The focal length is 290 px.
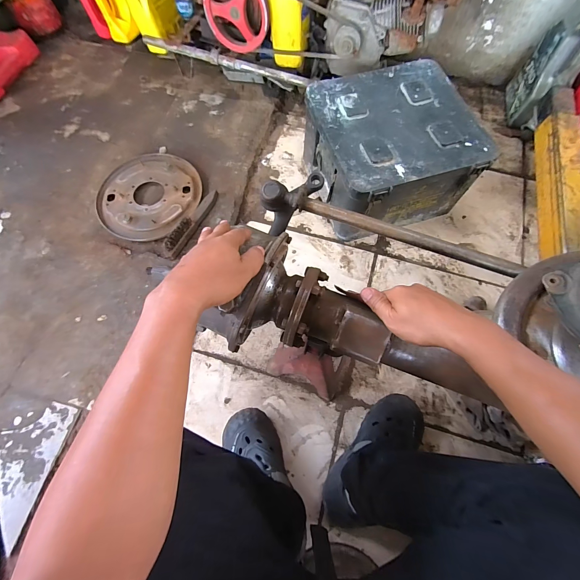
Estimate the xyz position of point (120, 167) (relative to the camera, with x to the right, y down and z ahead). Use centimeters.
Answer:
(-50.9, -37.1, 85.6)

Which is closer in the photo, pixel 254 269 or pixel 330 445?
pixel 254 269

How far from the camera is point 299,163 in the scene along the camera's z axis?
90.5cm

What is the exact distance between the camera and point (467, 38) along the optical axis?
0.895 meters

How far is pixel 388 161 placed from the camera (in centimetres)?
64.2

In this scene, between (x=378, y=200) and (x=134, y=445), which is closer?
(x=134, y=445)

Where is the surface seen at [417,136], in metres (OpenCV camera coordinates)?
(0.301, -0.363, 0.666)

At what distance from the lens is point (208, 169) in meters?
0.869

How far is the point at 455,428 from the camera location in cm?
64.3

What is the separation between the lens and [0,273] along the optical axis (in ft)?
2.444

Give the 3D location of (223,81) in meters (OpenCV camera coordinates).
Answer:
(-0.231, -0.729, 0.983)

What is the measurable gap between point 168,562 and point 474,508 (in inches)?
12.37

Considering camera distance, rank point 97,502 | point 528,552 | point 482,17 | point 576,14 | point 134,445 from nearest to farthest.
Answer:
point 97,502 → point 134,445 → point 528,552 → point 576,14 → point 482,17

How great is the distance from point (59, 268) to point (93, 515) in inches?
30.54

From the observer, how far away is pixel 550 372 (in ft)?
0.817

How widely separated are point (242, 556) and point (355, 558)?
373 millimetres

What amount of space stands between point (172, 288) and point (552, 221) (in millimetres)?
853

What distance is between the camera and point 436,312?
0.984ft

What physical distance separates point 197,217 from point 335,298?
21.15 inches

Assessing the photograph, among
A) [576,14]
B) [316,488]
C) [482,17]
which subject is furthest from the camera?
[482,17]

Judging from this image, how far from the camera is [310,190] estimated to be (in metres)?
0.507

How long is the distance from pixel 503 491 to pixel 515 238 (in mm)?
763

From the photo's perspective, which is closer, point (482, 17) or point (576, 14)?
point (576, 14)
